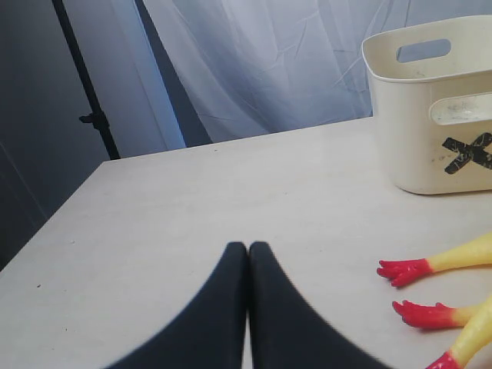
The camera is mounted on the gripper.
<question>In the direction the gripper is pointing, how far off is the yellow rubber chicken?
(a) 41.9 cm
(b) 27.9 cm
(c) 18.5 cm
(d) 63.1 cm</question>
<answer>c</answer>
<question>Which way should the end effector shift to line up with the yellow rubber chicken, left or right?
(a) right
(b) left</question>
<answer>a</answer>
